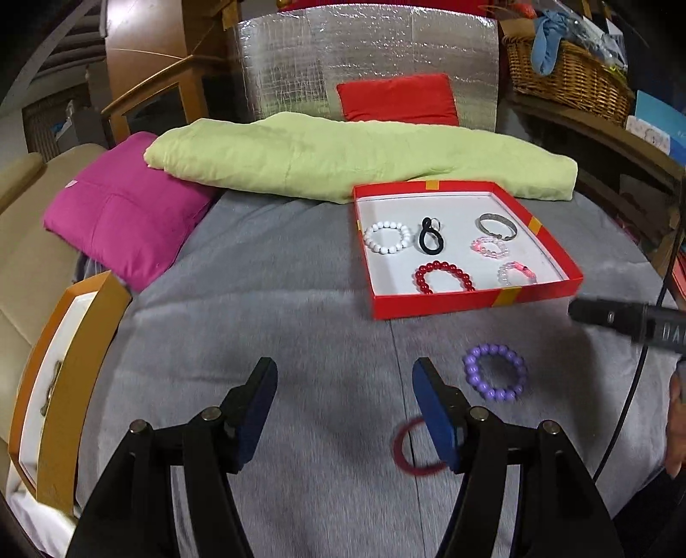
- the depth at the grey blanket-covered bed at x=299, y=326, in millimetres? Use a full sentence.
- Along the camera's viewing axis, the grey blanket-covered bed at x=299, y=326 is 251 mm out.
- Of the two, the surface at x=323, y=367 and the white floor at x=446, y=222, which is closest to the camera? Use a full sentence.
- The nearer to the camera, of the surface at x=323, y=367 and the white floor at x=446, y=222, is the surface at x=323, y=367.
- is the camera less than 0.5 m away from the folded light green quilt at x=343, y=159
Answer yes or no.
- yes
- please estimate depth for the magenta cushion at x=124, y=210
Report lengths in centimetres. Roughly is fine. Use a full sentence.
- The magenta cushion at x=124, y=210 appears at a camera distance of 32 cm.
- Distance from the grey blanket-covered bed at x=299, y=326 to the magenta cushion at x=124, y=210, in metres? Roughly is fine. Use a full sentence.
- The straight-line distance between the magenta cushion at x=124, y=210 and the grey blanket-covered bed at x=299, y=326 is 0.38 m.
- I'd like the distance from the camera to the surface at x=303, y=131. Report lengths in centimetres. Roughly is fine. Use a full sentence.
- The z-distance from the camera to the surface at x=303, y=131 is 48 cm.
